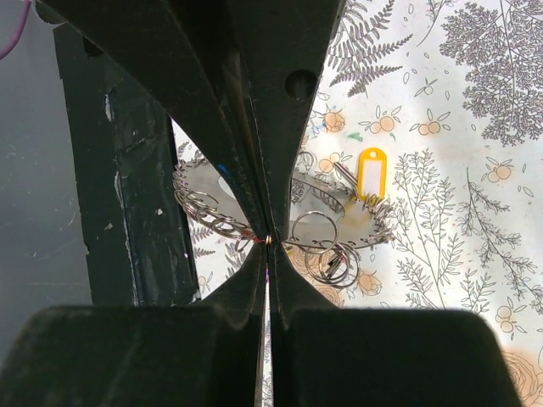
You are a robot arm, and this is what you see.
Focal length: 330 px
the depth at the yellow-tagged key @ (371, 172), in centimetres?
Roughly 27.8 centimetres from the viewpoint.
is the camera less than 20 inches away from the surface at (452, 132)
yes
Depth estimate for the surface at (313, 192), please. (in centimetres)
That's 28.7 centimetres.
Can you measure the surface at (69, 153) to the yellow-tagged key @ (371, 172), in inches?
Best guess: 12.7 inches.
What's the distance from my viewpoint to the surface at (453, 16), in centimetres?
Around 26.8 centimetres.
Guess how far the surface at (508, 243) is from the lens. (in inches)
Estimated at 9.7 inches.
